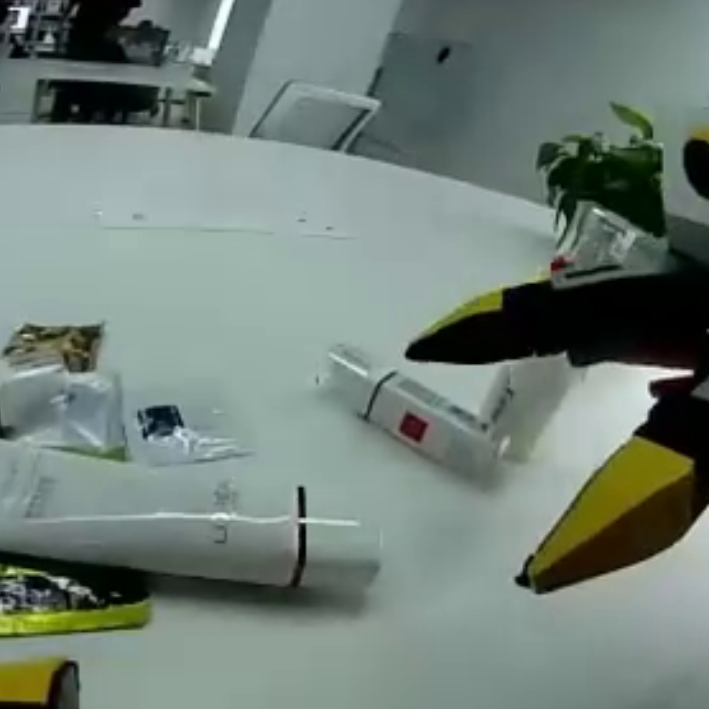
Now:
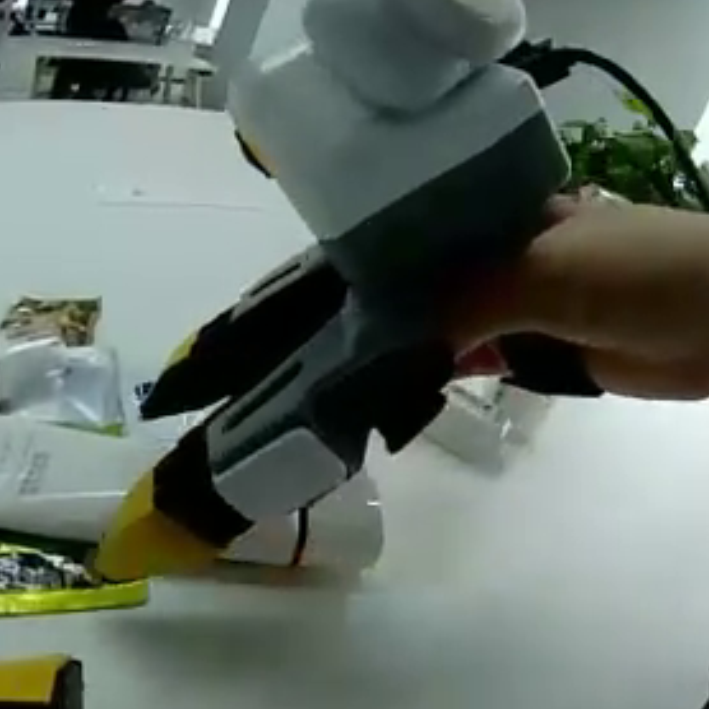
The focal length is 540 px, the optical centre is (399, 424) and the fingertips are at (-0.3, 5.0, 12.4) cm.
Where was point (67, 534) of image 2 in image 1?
[72, 556]
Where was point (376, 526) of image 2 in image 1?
[373, 546]
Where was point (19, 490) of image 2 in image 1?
[24, 514]
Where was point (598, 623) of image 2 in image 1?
[597, 636]
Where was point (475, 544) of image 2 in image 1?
[473, 560]
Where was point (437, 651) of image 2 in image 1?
[436, 666]
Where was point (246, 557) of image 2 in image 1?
[246, 577]
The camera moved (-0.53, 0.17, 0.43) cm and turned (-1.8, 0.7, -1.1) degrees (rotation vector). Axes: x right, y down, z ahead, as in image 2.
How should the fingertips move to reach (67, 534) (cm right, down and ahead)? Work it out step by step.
In image 1: (72, 556)
Lens distortion: too large to triangulate
Estimated depth ≈ 17.4 cm
Right of the camera ≈ -12.6 cm
Down from the camera ≈ 4.2 cm
From the fingertips = (right, down, depth) − fingertips = (-12.6, 4.2, 17.4) − (-0.3, 5.0, 12.4) = (-12.3, -0.8, 5.0) cm
Would closing now pinch that exact spot? no
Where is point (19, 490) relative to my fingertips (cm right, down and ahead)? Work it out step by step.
In image 1: (24, 514)
Lens distortion: too large to triangulate
Estimated depth ≈ 16.9 cm
Right of the camera ≈ -14.6 cm
Down from the camera ≈ 2.5 cm
From the fingertips = (right, down, depth) − fingertips = (-14.6, 2.5, 16.9) − (-0.3, 5.0, 12.4) = (-14.3, -2.5, 4.5) cm
Would closing now pinch that exact spot? no
